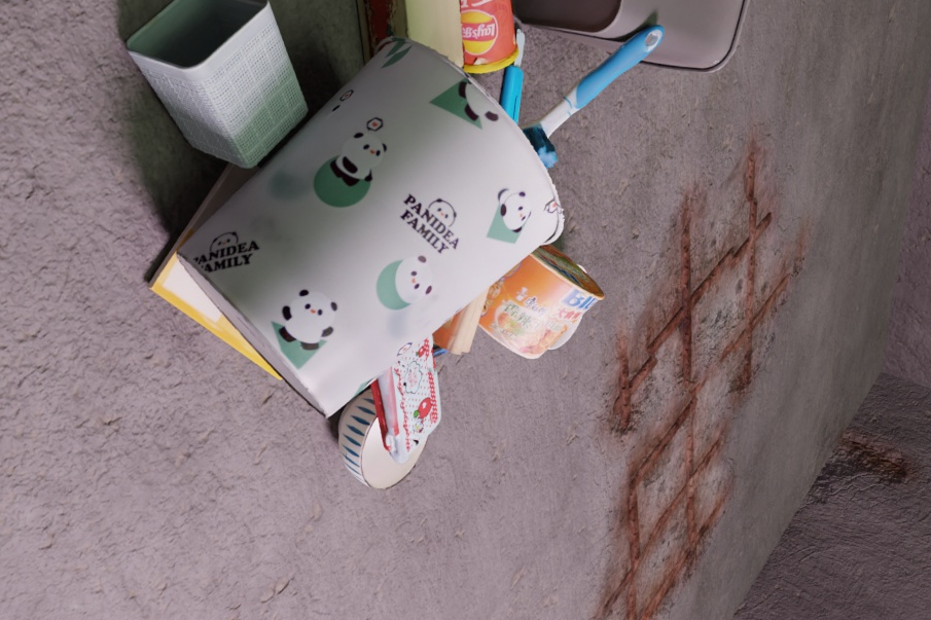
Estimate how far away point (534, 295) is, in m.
1.076
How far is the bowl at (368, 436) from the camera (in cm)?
105.2
